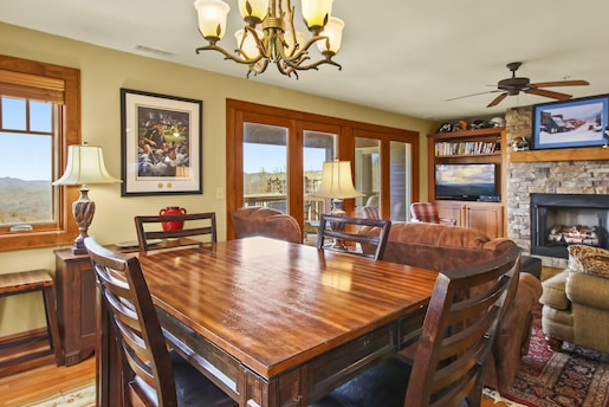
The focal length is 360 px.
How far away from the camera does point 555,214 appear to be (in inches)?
215

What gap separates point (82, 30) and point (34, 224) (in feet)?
4.95

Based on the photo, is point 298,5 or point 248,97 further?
point 248,97

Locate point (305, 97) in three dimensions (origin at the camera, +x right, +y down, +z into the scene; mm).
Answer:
(19, -1379, 4640)

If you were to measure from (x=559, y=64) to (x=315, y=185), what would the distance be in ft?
9.76

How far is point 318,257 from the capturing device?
1.82 m

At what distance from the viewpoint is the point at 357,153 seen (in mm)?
5551

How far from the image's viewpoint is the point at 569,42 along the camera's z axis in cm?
285

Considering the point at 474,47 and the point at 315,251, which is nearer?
the point at 315,251

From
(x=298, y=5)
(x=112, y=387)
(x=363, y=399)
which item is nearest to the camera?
(x=363, y=399)

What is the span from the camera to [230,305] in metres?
1.12

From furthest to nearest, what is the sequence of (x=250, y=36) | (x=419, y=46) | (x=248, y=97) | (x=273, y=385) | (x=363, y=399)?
(x=248, y=97)
(x=419, y=46)
(x=250, y=36)
(x=363, y=399)
(x=273, y=385)

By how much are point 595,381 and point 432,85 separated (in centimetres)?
327

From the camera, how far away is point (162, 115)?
11.1ft

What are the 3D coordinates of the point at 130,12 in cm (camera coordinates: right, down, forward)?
(-116, -128, 241)

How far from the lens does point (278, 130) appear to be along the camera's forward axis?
4.41 meters

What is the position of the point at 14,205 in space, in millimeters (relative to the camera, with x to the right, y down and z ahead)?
(-2153, 9, 2765)

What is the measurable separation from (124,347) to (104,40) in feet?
8.48

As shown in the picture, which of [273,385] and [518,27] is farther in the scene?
[518,27]

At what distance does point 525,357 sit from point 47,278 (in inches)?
134

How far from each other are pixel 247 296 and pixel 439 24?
241 cm

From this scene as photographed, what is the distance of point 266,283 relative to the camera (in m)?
1.37

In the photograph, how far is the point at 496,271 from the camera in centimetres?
88
